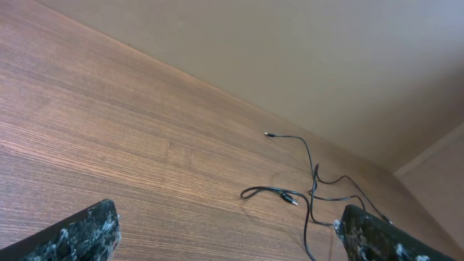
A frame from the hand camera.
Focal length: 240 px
> my fingertips and the plug at 287,198, less than 60 centimeters apart? Return a boolean.
True
